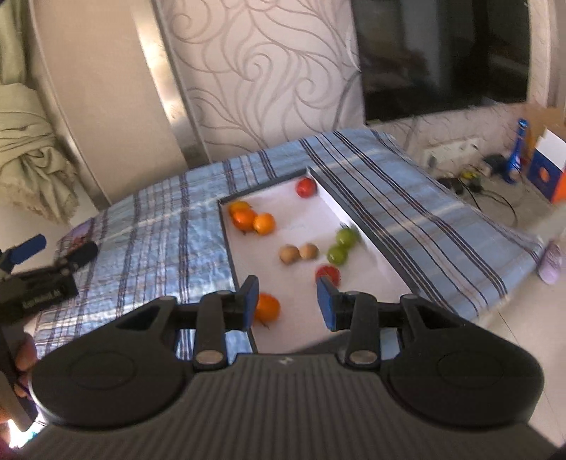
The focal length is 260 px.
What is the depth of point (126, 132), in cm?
56.7
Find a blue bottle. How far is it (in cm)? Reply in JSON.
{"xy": [509, 170], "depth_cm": 85.7}
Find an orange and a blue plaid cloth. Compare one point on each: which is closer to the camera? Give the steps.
Orange: pixel (264, 224), depth ≈ 38.8 cm
Blue plaid cloth: pixel (160, 240), depth ≈ 45.2 cm
Depths: 38.8 < 45.2
Answer: orange
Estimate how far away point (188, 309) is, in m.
0.083
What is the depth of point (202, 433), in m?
0.032
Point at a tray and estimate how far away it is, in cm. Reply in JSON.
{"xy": [313, 219], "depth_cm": 40.9}
